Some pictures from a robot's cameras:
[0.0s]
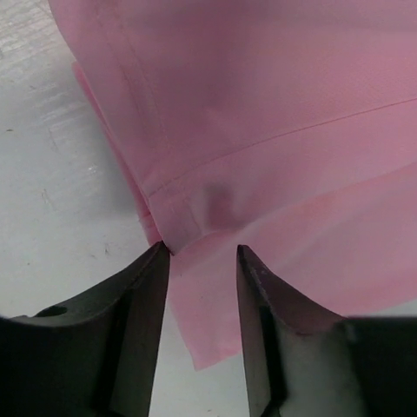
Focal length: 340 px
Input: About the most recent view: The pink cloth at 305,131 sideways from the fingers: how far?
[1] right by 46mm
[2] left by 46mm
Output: [1] right by 46mm
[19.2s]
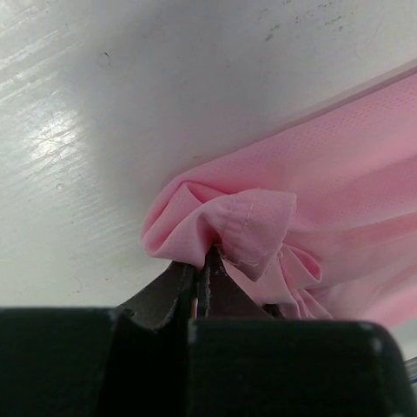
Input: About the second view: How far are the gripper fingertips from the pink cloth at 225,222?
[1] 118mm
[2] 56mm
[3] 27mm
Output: [3] 27mm
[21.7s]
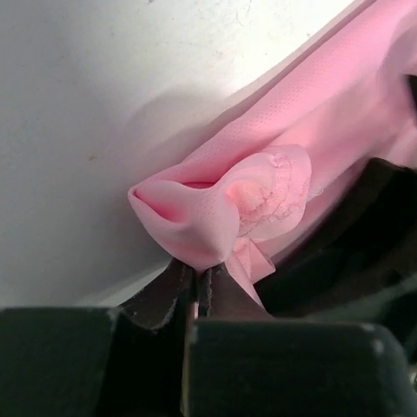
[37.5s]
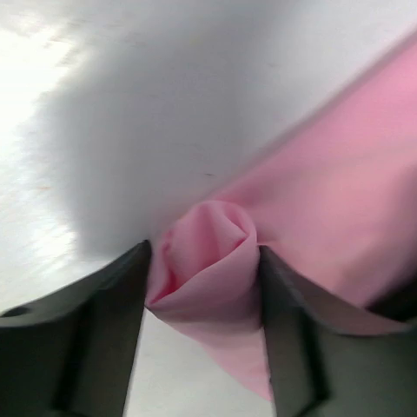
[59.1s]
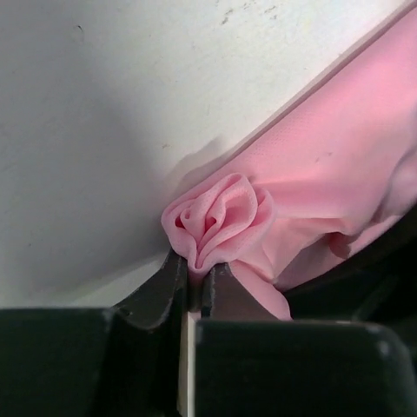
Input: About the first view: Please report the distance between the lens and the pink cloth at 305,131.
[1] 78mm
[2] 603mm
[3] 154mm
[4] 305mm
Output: [3] 154mm
